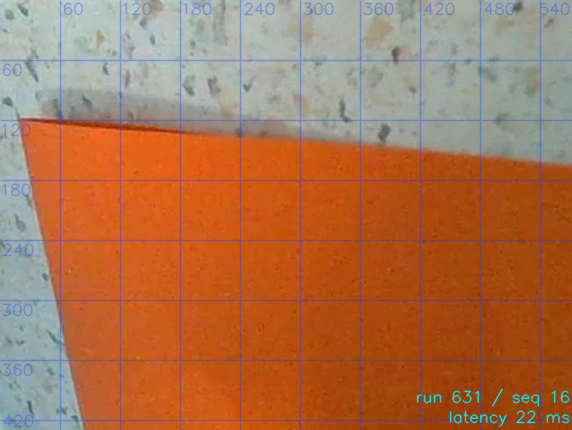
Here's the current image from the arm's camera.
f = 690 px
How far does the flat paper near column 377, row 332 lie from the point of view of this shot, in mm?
about 78 millimeters
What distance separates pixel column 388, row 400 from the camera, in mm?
about 79 millimeters
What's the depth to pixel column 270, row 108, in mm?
about 82 millimeters
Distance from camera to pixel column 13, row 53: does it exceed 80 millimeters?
yep
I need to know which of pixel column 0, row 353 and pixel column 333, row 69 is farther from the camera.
pixel column 0, row 353
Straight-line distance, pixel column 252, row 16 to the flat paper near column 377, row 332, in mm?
about 38 millimeters
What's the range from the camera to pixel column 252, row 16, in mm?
about 81 millimeters
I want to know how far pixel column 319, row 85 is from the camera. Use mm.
about 77 millimeters
